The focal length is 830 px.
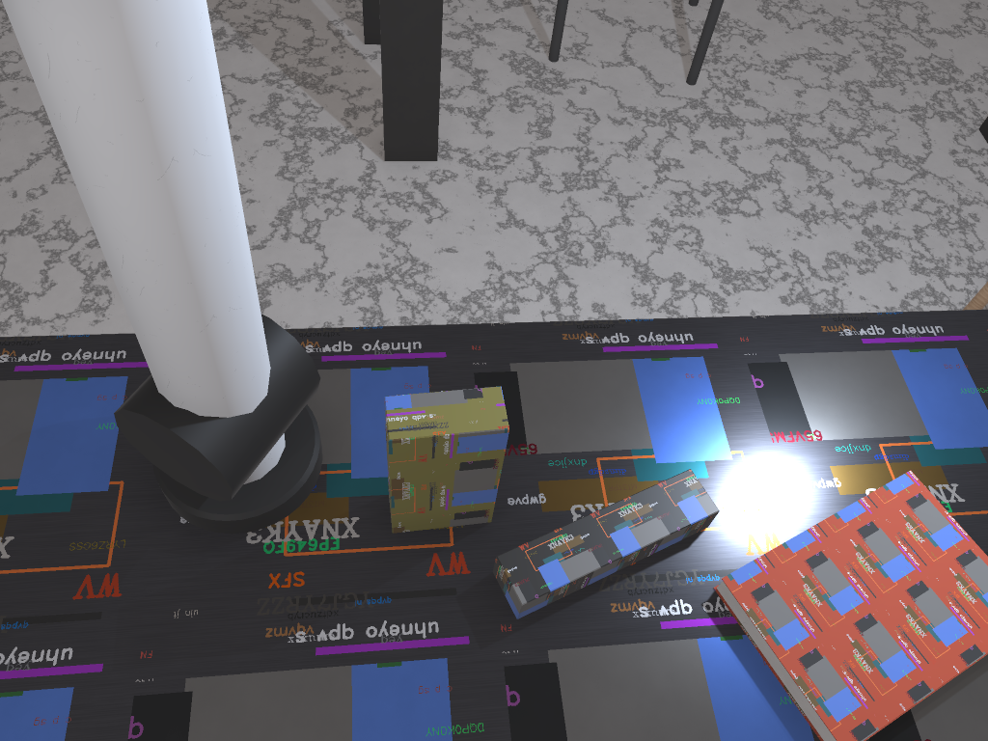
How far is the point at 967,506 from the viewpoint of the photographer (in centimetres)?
80.2

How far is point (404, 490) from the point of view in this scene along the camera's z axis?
67.0 cm

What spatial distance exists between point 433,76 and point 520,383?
117.4 cm

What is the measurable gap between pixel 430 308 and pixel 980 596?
1215mm

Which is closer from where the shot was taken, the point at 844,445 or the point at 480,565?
the point at 480,565

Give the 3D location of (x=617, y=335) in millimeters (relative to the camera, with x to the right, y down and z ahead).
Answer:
(132, -37, 883)

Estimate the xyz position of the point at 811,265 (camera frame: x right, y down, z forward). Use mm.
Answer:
(732, -241, 1915)

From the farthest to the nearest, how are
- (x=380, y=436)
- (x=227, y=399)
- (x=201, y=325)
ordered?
(x=380, y=436), (x=227, y=399), (x=201, y=325)

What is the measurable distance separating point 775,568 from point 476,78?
5.816 feet

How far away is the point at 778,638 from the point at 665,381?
10.80 inches

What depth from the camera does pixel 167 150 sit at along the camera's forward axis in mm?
407

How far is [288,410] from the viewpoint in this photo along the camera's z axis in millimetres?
670

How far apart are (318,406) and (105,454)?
0.638 feet

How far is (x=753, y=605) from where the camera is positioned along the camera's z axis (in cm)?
70.3

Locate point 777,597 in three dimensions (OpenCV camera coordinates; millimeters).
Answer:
(241, 193, 708)

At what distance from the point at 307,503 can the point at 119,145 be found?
41.8 cm

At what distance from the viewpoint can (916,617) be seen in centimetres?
70.9

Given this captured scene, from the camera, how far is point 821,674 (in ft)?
2.213

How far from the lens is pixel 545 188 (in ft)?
6.511

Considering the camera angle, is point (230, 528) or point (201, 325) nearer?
point (201, 325)

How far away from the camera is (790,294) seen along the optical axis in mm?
1860

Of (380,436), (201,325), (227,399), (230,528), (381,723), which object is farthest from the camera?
(380,436)

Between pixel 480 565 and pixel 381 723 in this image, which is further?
pixel 480 565
